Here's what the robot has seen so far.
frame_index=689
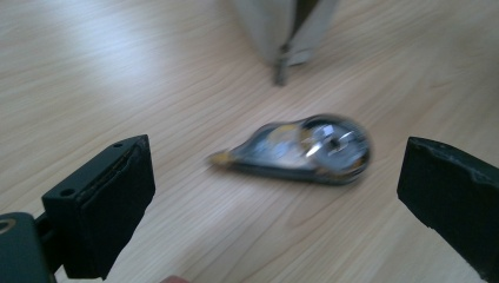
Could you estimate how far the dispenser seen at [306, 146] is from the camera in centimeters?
15.5 centimetres.
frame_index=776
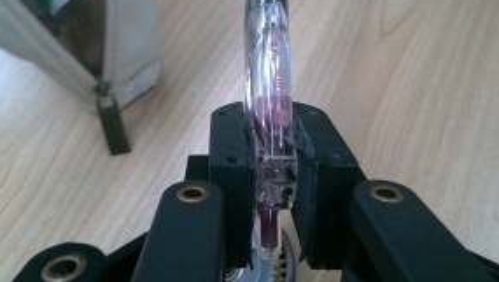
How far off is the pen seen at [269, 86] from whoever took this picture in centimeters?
9.0 centimetres.
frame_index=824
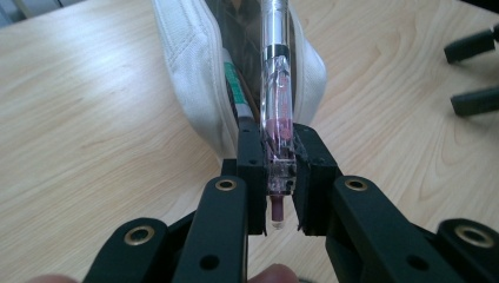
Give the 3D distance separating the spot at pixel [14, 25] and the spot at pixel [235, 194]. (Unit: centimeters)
41.8 centimetres.
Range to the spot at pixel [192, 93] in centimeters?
12.5 centimetres.
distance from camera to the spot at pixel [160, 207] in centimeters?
18.9 centimetres.
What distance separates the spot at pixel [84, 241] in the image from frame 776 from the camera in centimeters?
15.2 centimetres.
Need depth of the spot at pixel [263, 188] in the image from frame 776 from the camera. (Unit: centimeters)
8.7 centimetres.
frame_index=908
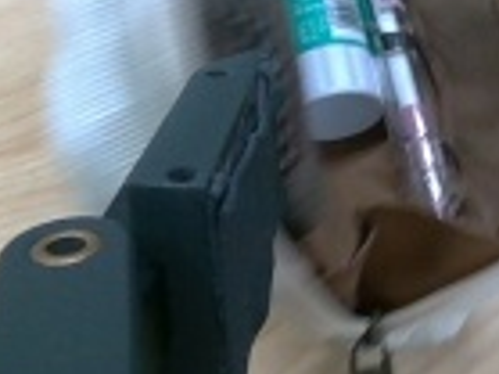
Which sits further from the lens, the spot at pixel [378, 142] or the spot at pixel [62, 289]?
The spot at pixel [378, 142].
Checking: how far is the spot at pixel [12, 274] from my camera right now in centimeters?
7.3 centimetres.
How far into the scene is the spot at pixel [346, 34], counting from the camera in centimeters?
19.6 centimetres.
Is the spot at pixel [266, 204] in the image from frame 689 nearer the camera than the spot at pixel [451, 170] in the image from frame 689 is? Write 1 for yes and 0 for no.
0
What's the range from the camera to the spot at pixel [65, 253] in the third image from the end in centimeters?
6.1 centimetres.
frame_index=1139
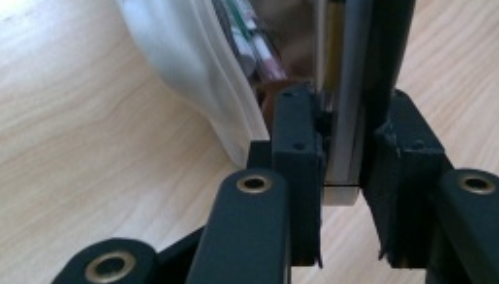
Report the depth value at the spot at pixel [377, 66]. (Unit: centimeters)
7.3 centimetres.
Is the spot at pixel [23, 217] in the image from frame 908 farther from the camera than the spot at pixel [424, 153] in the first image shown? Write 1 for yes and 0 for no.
1
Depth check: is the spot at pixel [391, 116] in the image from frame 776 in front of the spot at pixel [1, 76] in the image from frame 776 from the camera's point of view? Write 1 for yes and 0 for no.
1
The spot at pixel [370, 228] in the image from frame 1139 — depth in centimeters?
19.7 centimetres.
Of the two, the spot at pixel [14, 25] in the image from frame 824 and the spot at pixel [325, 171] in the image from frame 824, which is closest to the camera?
The spot at pixel [325, 171] in the image from frame 824.
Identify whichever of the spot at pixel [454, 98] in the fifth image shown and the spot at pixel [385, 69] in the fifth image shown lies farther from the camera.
The spot at pixel [454, 98] in the fifth image shown.
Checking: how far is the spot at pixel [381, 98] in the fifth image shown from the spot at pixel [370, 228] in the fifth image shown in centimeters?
13.2 centimetres.
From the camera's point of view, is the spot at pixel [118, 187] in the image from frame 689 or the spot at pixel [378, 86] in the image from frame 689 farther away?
The spot at pixel [378, 86] in the image from frame 689.
